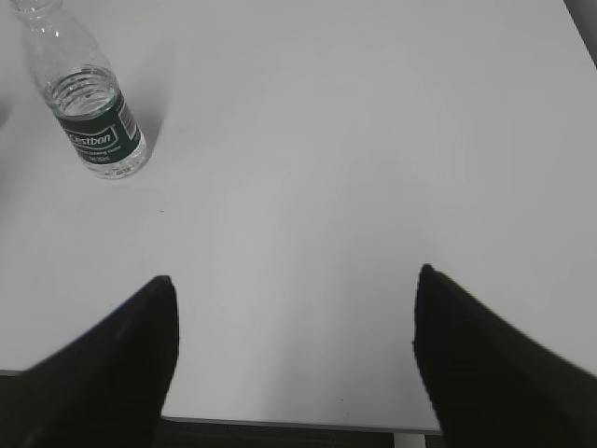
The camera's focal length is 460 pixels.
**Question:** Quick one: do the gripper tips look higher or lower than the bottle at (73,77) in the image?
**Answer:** lower

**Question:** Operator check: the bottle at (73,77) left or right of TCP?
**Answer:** left

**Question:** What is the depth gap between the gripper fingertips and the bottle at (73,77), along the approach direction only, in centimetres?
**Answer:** approx. 25.4cm

